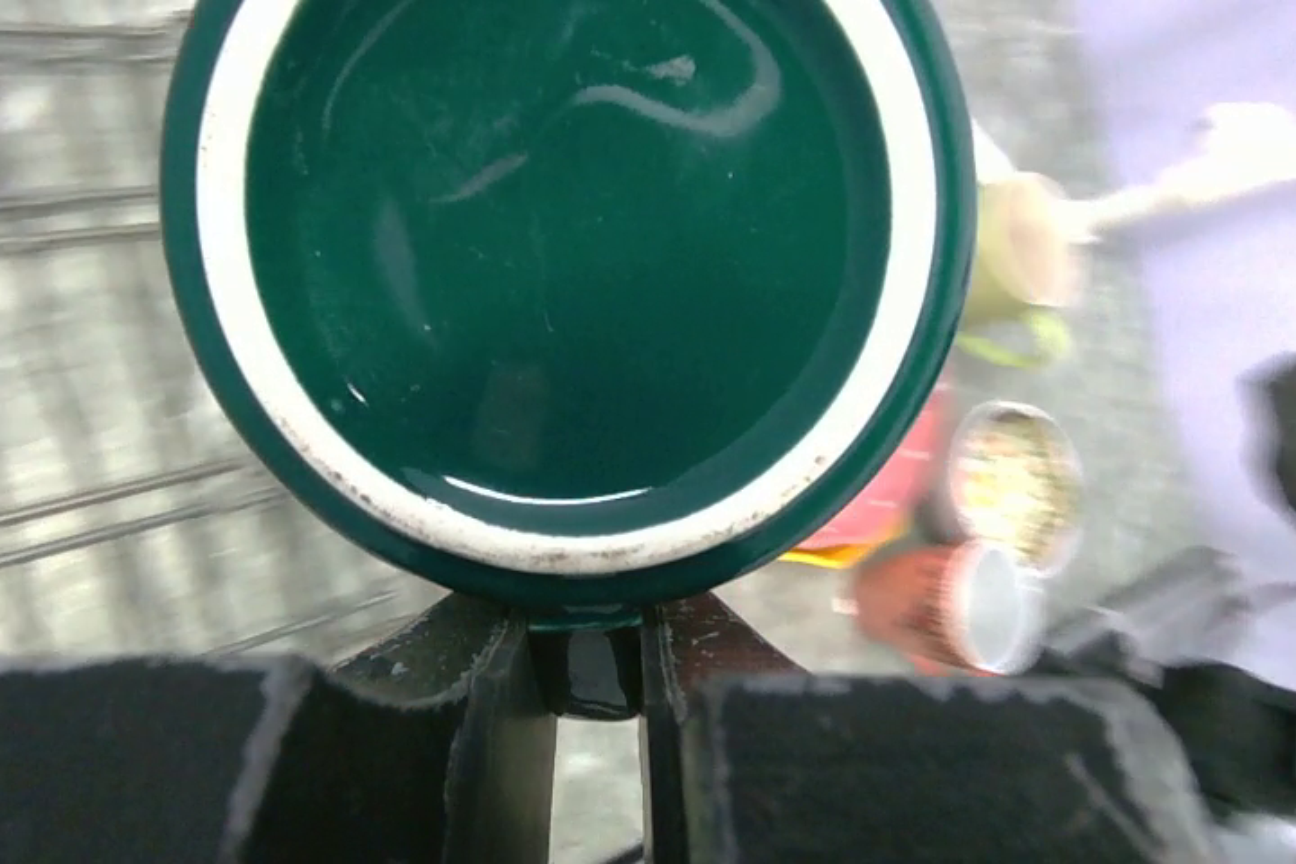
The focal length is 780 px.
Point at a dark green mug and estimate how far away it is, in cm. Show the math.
Position in the image: (569, 233)
Endpoints: (182, 313), (958, 313)
Span in pixels = 958 - 182 = 776 px
Real span ≈ 8.0 cm
Distance from the camera = focal length × real span / span in pixels = 780 × 8.0 / 776 = 8.0 cm
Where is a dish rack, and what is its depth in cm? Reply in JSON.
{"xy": [92, 531], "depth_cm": 29.3}
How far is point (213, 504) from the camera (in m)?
0.314
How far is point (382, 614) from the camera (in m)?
0.342
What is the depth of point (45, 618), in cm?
28.2
